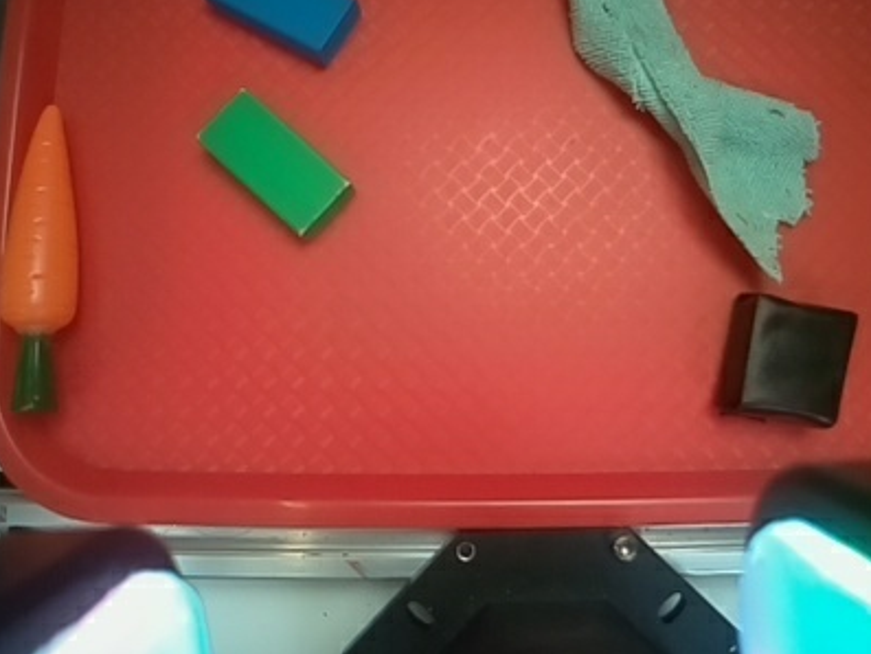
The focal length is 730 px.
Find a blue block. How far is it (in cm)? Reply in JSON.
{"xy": [281, 1], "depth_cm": 29.8}
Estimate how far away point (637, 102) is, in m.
0.299
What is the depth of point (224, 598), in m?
0.284
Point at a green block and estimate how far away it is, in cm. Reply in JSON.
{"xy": [277, 163], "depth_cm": 29.0}
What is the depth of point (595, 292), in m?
0.297
